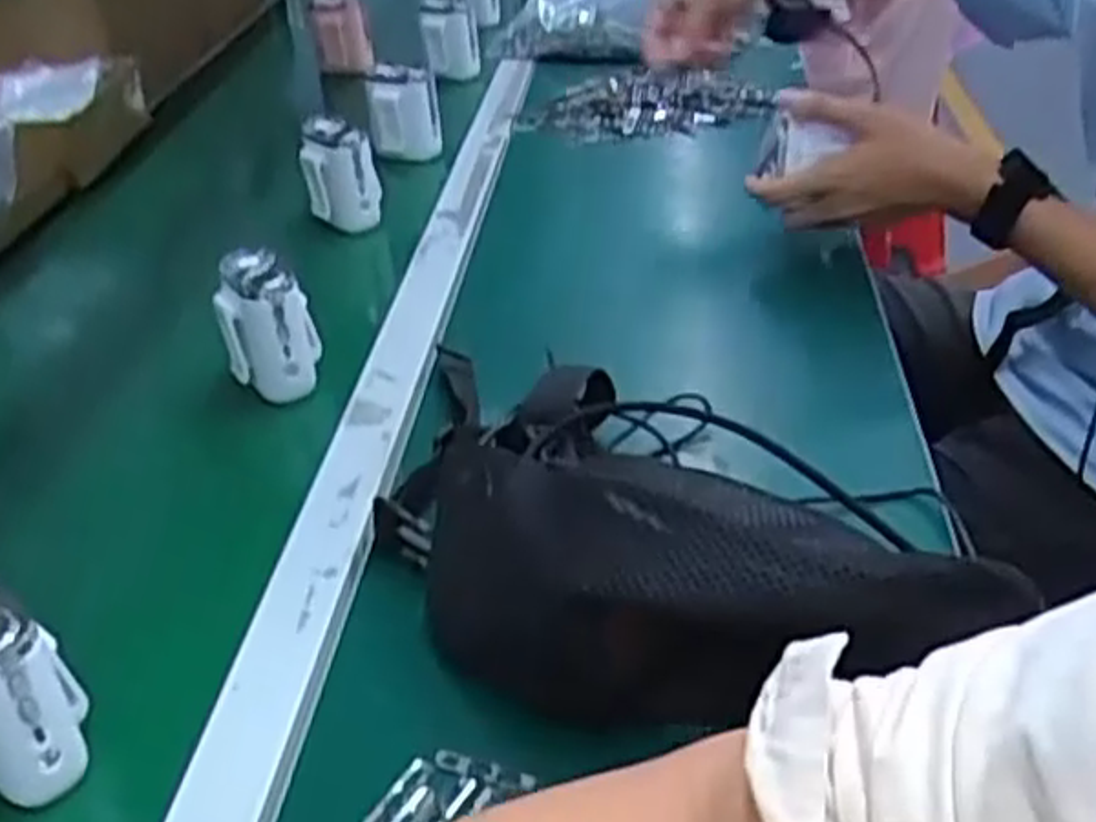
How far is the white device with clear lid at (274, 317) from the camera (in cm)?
76.4
